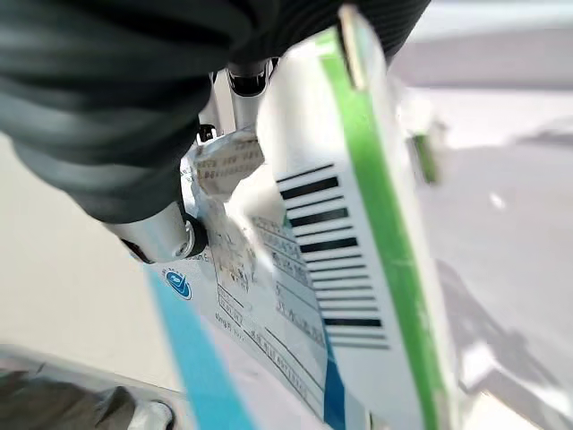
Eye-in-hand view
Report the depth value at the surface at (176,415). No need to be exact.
89 centimeters
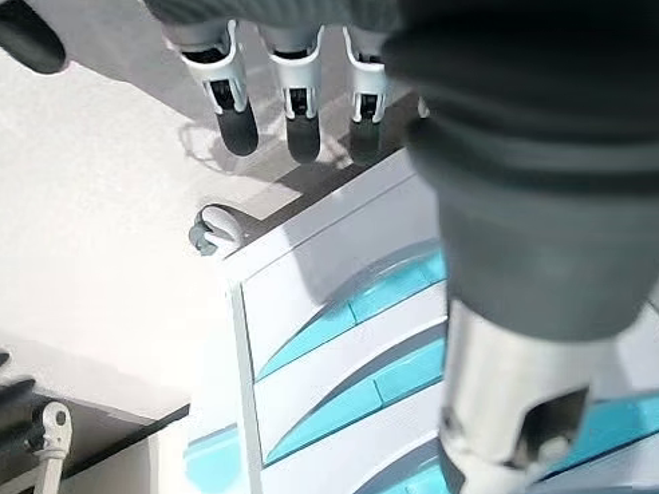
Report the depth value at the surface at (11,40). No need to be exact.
56 centimeters
